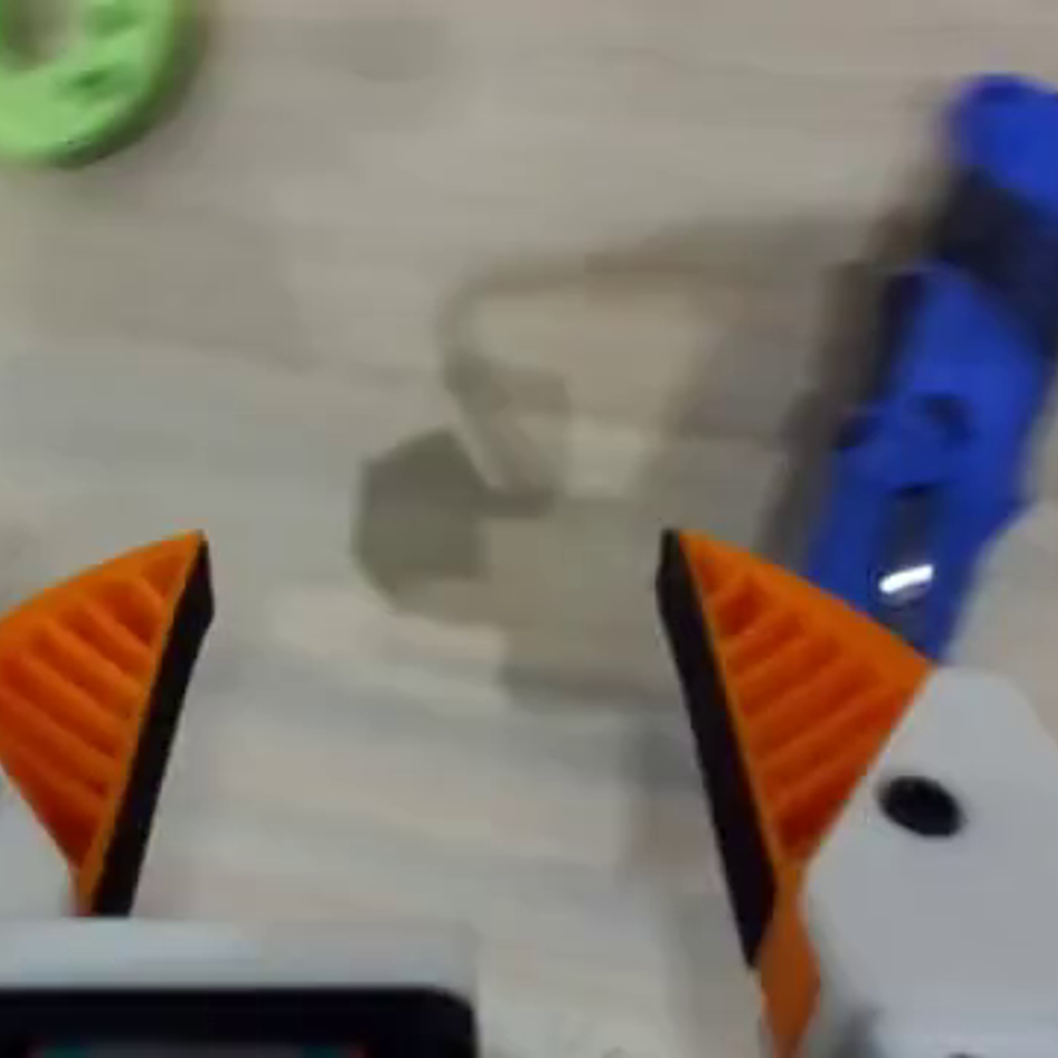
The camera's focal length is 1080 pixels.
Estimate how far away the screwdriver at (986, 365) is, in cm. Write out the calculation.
Actual span ≈ 4.9 cm
Edges: (879, 325), (1054, 392)
Span in the image = √((1054 − 879)² + (392 − 325)²) = 187 px
Distance = focal length × actual span / span in the image = 1080 × 4.9 / 187 = 28.3 cm
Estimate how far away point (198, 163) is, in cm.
35.1
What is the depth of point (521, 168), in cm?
33.7
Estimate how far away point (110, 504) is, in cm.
37.3
